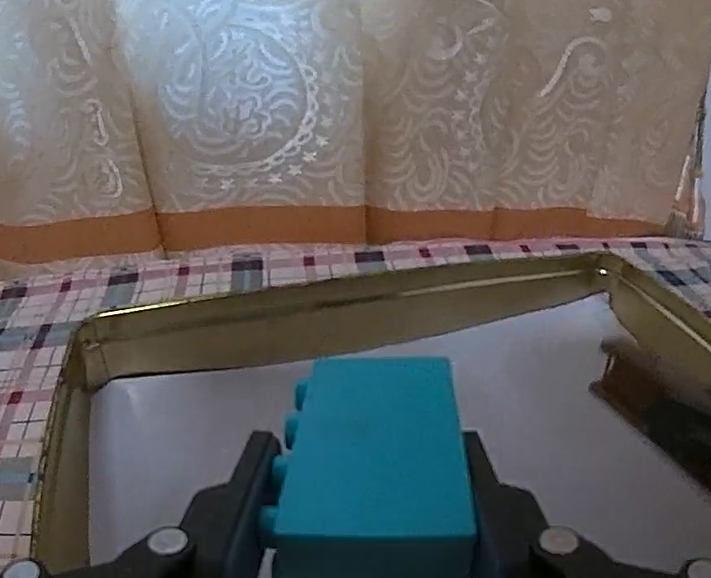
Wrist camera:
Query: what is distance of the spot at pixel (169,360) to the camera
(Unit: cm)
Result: Approx. 21.3 cm.
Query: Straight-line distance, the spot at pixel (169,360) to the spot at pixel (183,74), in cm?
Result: Approx. 18.0 cm.
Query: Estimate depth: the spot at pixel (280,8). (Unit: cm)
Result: Approx. 26.4 cm.
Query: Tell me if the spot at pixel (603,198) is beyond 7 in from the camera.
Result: Yes.
